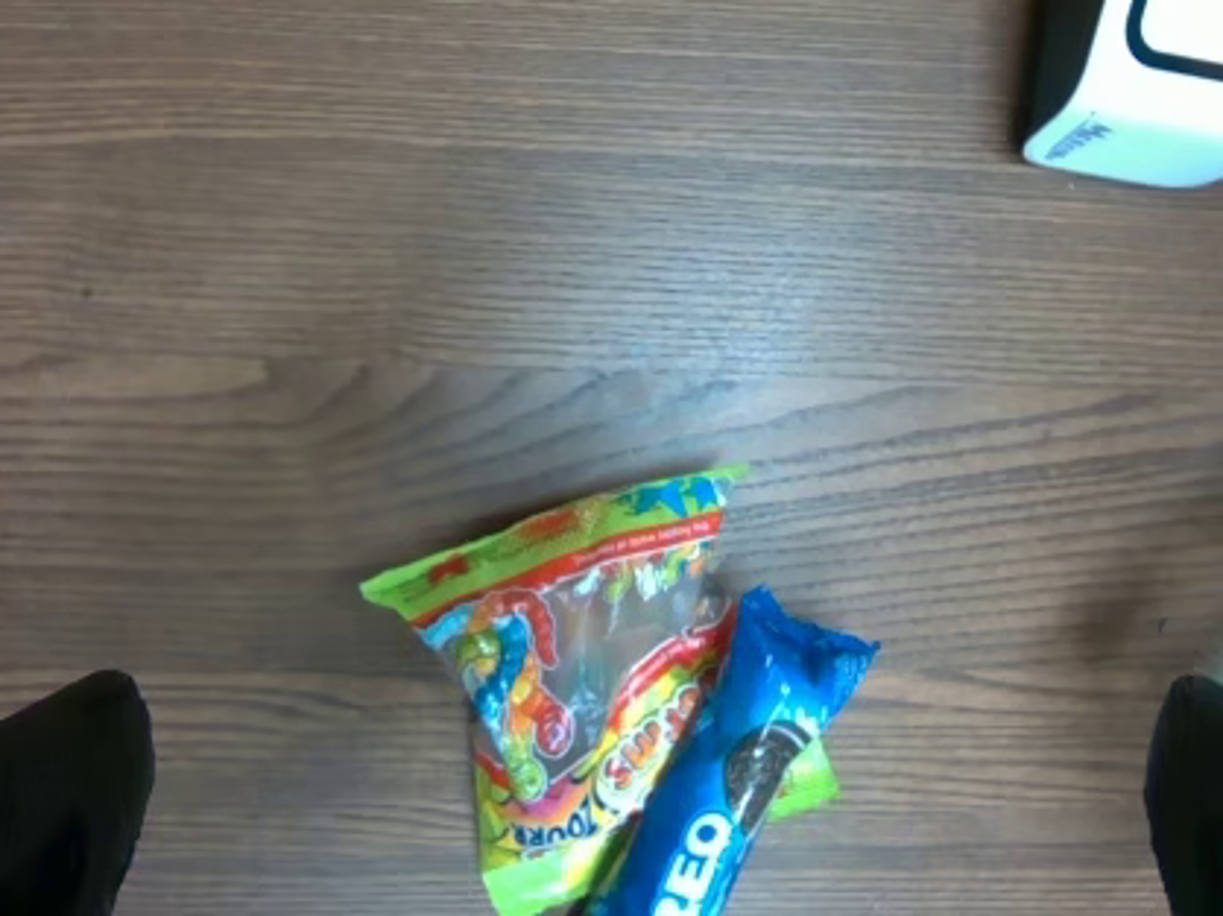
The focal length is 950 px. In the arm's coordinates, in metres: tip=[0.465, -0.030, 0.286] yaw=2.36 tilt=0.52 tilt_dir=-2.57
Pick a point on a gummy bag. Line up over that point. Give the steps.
Gummy bag: at (569, 610)
Where the gripper would land: (545, 517)
Error right in the image ≈ 0.008 m
Error up in the image ≈ -0.031 m
Image right, in the arm's axes = (cos(yaw), sin(yaw)) = (cos(2.36), sin(2.36)) = (-0.710, 0.704)
Image up, in the arm's axes = (-sin(yaw), cos(yaw)) = (-0.704, -0.710)
Move = error right * image right + error up * image up = 0.008 * (-0.710, 0.704) + (-0.031) * (-0.704, -0.710) = (0.016, 0.028) m
Goal = tip + move = (0.465, -0.030) + (0.016, 0.028) = (0.481, -0.002) m
Length of the move = sqrt(0.016^2 + 0.028^2) = 0.032 m
Lined up already (within 0.02 m)? 0.032 >= 0.02, so no
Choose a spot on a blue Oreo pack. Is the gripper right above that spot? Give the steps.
Blue Oreo pack: at (797, 665)
Where the gripper would land: (545, 517)
Error right in the image ≈ 0.091 m
Error up in the image ≈ -0.052 m
Image right, in the arm's axes = (cos(yaw), sin(yaw)) = (cos(2.36), sin(2.36)) = (-0.710, 0.704)
Image up, in the arm's axes = (-sin(yaw), cos(yaw)) = (-0.704, -0.710)
Move = error right * image right + error up * image up = 0.091 * (-0.710, 0.704) + (-0.052) * (-0.704, -0.710) = (-0.028, 0.101) m
Goal = tip + move = (0.465, -0.030) + (-0.028, 0.101) = (0.437, 0.071) m
Length of the move = sqrt((-0.028)^2 + 0.101^2) = 0.105 m
Lined up (within 0.02 m)? 0.105 >= 0.02, so no
